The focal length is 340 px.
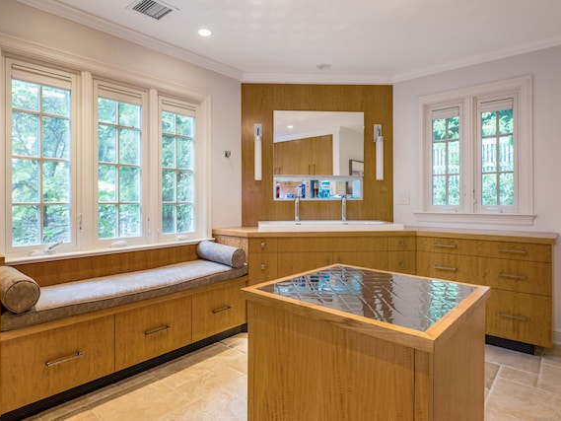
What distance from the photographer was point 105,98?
265 centimetres

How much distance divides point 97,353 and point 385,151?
330cm

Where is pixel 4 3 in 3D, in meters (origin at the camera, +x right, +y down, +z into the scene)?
(-1.76, -1.32, 2.11)

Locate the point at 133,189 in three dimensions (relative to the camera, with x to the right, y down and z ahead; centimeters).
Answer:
(-126, -18, 286)

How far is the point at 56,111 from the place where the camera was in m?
2.40

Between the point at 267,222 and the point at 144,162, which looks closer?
the point at 144,162

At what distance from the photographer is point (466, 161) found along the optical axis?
3420mm

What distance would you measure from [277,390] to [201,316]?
4.97 feet

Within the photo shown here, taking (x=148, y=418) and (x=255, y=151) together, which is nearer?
(x=148, y=418)

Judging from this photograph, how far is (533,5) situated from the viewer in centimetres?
246

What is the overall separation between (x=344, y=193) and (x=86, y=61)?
8.77ft

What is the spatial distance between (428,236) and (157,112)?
269 cm

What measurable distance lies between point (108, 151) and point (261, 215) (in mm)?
1666

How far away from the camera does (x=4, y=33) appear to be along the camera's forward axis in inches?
82.4

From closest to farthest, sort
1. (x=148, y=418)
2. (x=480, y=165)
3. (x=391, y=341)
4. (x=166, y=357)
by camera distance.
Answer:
(x=391, y=341) < (x=148, y=418) < (x=166, y=357) < (x=480, y=165)

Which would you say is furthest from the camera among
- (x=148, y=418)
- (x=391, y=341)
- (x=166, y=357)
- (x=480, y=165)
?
(x=480, y=165)

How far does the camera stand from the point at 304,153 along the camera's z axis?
3673 mm

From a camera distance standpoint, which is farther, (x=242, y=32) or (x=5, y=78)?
(x=242, y=32)

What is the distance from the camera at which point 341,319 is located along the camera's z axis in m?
1.12

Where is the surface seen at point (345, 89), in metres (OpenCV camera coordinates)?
(0.72, -1.34, 3.78)

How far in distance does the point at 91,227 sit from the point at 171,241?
0.72m

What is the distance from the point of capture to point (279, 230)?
3.14m

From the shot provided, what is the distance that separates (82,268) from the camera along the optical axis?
95.6 inches
